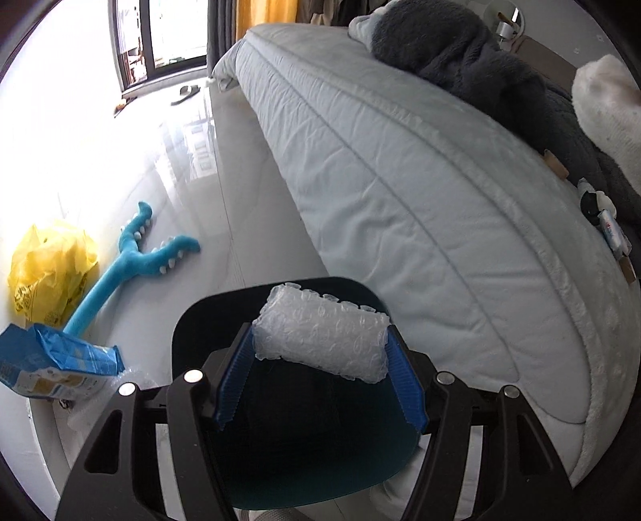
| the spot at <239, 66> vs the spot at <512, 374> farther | the spot at <239, 66> |
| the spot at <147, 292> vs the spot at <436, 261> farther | the spot at <147, 292> |
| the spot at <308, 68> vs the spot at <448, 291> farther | the spot at <308, 68> |
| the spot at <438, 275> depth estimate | 0.178m |
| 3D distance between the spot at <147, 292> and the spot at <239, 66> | 0.833m |
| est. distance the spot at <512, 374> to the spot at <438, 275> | 0.100m |
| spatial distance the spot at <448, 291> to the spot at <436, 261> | 0.026m |
